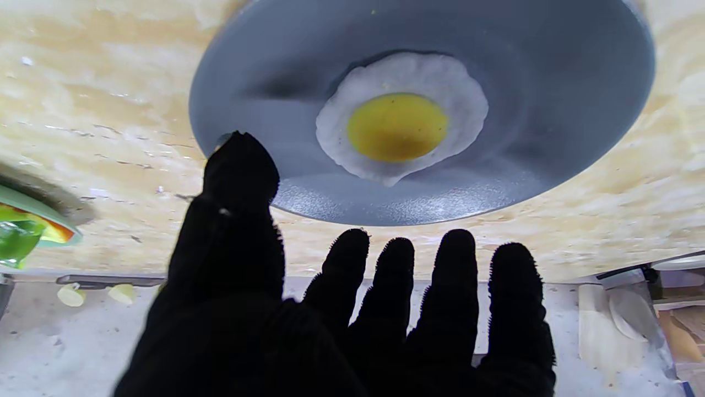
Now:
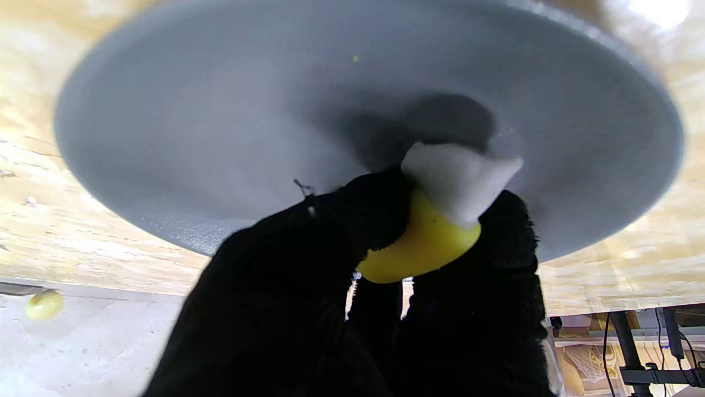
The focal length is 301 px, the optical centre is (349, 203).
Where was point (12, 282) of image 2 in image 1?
[141, 276]
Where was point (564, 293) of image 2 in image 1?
[639, 224]
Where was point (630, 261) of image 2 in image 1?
[697, 170]
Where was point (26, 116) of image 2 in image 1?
[162, 114]
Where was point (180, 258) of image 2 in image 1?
hidden
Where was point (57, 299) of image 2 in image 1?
hidden
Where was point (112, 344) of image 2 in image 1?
hidden
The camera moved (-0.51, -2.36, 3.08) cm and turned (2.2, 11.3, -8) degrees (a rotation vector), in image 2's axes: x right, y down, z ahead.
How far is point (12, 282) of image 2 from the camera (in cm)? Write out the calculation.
In image 1: (141, 276)
Lens distortion: too large to triangulate
Depth by eye ≈ 43.2 cm
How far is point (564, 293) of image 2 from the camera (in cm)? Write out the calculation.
In image 1: (639, 224)
Lens distortion: small
With the camera's turn undone = (639, 224) rotated by (-2.2, -11.3, 8) degrees = (538, 263)
Shift in y = 263 − 293 = -30 px
Pixels from centre = 263 − 203 = 60 px
Depth = (focal length × move down − pixels from centre × move ahead) / shift = (301 × (-2.36) − 60 × 3.08) / (-30) = (-710.36 − 184.8) / (-30) = -895.16 / (-30) = 29.8 cm
